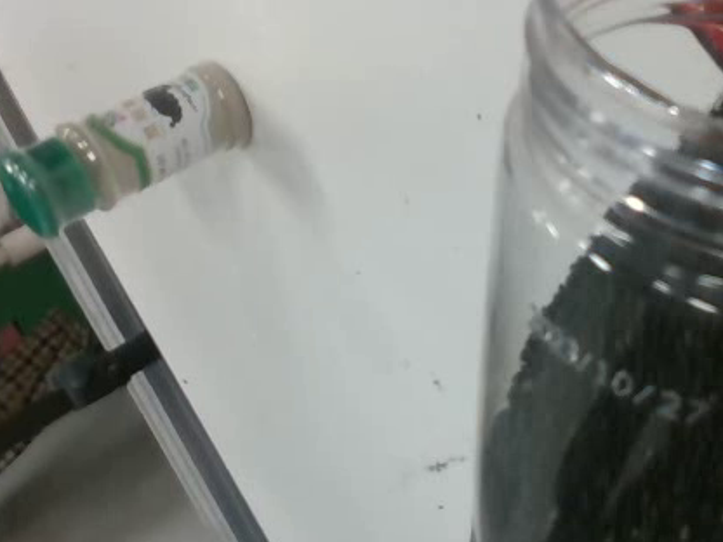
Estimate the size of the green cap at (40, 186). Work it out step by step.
Real span ~ 3.3 cm
Edges: (13, 205), (79, 160)
Span in pixels = sqrt((79 - 13)**2 + (205 - 160)**2) = 80 px
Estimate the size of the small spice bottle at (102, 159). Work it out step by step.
Real span ~ 10.8 cm
Edges: (10, 203), (241, 93)
Span in pixels = sqrt((241 - 10)**2 + (203 - 93)**2) = 256 px
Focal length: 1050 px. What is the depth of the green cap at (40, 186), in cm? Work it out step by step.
Depth = focal length * real span / span in pixels = 1050 * 3.3 / 80 = 43.3 cm
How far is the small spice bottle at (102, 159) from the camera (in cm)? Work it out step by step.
Depth = focal length * real span / span in pixels = 1050 * 10.8 / 256 = 44.3 cm
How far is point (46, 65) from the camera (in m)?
0.589
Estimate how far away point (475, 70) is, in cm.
35.2
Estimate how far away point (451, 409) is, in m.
0.486
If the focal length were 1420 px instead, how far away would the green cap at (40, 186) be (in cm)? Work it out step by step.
Depth = focal length * real span / span in pixels = 1420 * 3.3 / 80 = 58.6 cm
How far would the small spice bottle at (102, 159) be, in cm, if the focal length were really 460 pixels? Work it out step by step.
Depth = focal length * real span / span in pixels = 460 * 10.8 / 256 = 19.4 cm
